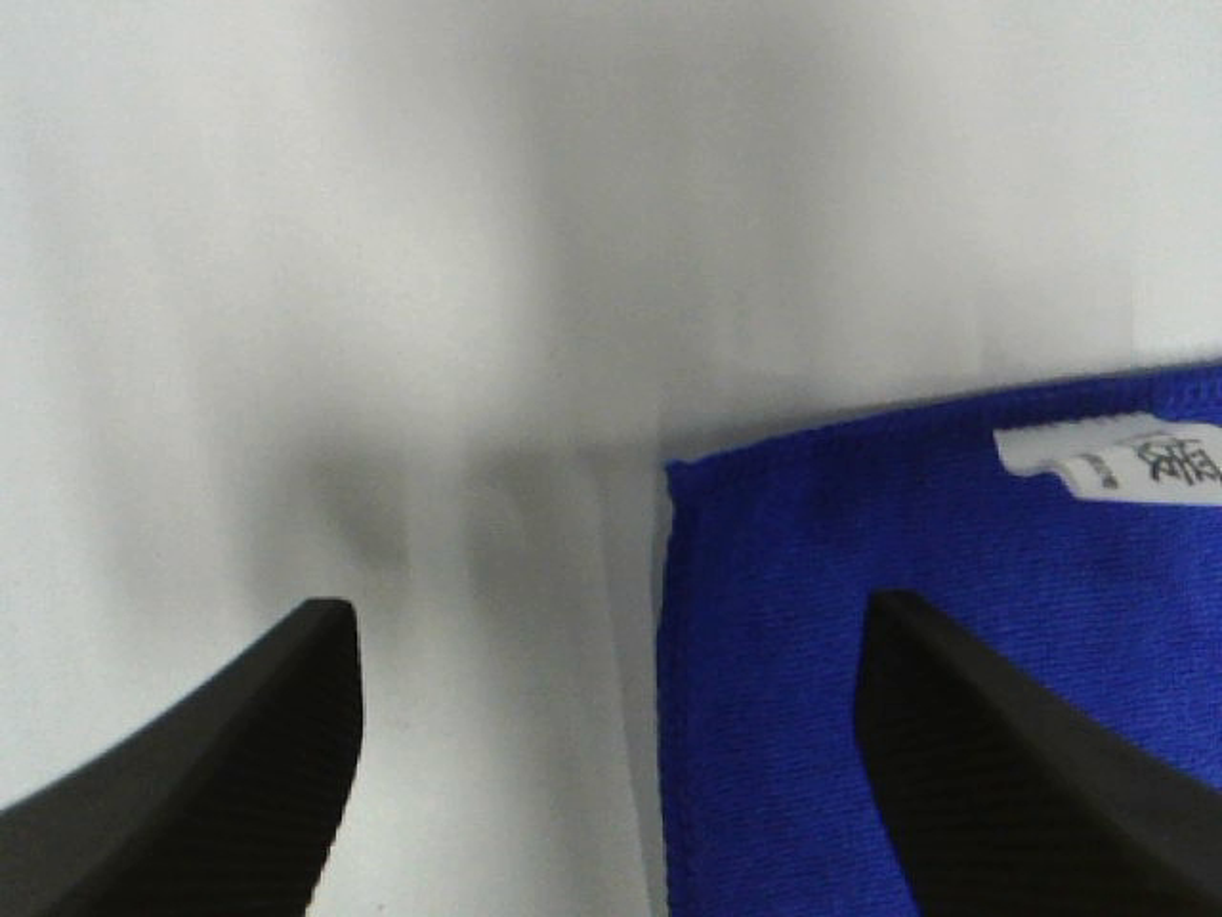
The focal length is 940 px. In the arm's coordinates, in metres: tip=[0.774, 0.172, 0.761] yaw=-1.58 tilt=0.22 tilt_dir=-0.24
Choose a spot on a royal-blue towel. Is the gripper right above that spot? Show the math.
Royal-blue towel: at (1096, 593)
Spot straight below the gripper: (592, 578)
Offset right in the image ~ 0.084 m
Offset up in the image ~ -0.001 m
Image right, in the arm's axes = (cos(yaw), sin(yaw)) = (cos(-1.58), sin(-1.58)) = (-0.009, -1.000)
Image up, in the arm's axes = (-sin(yaw), cos(yaw)) = (1.000, -0.009)
Move = offset right * image right + offset up * image up = 0.084 * (-0.009, -1.000) + (-0.001) * (1.000, -0.009) = (-0.002, -0.084) m
Target = tip + move = (0.774, 0.172) + (-0.002, -0.084) = (0.772, 0.088) m
Length of the move = sqrt((-0.002)**2 + (-0.084)**2) = 0.084 m
Lined up (within 0.02 m)? 0.084 >= 0.02, so no
